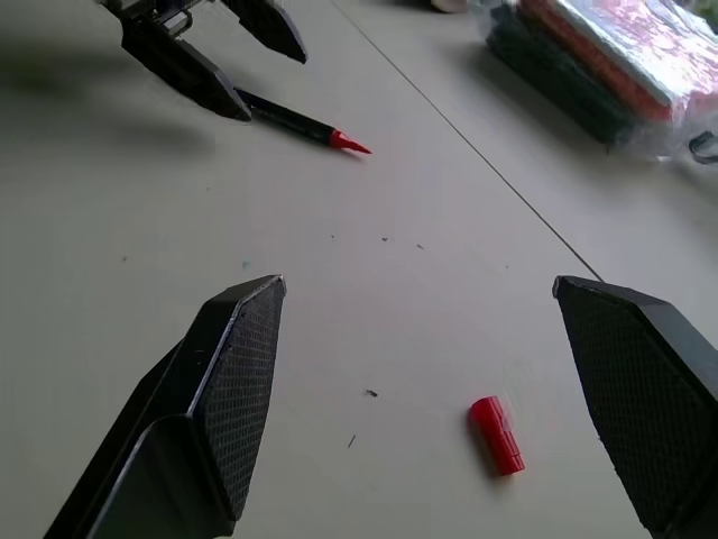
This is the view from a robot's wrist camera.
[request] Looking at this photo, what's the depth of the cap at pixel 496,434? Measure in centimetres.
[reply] 18.8 cm or so.
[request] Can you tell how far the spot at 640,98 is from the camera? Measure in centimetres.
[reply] Maybe 34.7 cm.
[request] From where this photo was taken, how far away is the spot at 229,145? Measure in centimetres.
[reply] It's roughly 25.8 cm from the lens.
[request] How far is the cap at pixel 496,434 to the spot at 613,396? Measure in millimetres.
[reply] The distance is about 121 mm.
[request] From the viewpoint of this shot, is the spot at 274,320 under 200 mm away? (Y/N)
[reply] Y.
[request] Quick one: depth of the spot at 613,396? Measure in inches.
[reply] I'd say 3.1 in.
